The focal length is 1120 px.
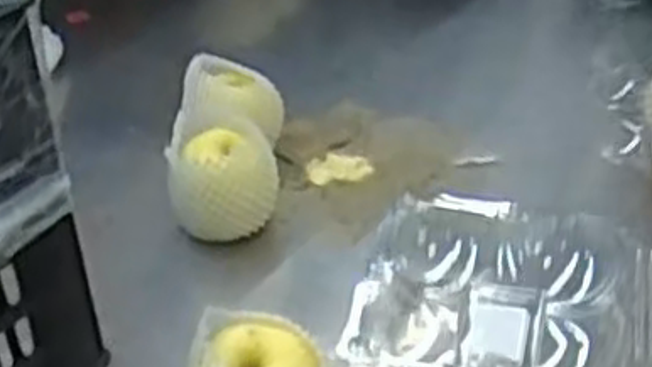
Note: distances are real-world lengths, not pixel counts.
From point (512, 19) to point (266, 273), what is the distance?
545 mm

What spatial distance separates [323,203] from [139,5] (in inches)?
20.72

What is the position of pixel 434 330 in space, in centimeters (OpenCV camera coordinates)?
(8.1, 11.0, 83.2)

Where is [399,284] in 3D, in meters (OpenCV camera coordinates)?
(0.058, 0.080, 0.876)

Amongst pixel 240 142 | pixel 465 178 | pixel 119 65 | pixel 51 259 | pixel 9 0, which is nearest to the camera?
pixel 9 0

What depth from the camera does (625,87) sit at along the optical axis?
0.998 metres

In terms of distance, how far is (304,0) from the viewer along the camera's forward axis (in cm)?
152.1

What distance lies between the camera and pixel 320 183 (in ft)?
3.426

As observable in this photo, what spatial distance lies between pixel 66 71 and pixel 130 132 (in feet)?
0.344

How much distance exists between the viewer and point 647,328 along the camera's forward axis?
2.580 ft

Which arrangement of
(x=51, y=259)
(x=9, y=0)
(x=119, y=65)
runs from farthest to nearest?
(x=119, y=65)
(x=51, y=259)
(x=9, y=0)

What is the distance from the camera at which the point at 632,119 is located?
39.47 inches

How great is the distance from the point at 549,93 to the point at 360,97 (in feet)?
0.713

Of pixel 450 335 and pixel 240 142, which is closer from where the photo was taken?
pixel 450 335

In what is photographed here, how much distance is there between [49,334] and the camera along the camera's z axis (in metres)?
0.810

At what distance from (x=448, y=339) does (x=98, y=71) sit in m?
0.555

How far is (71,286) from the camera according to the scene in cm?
80.4

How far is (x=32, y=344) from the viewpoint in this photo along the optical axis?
804 mm

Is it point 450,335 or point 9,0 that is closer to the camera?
point 9,0

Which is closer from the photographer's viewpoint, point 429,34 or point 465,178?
point 465,178

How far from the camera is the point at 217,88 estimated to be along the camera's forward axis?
1.020m

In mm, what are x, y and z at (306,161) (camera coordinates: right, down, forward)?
(-17, -21, 1083)

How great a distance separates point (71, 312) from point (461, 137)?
0.460m
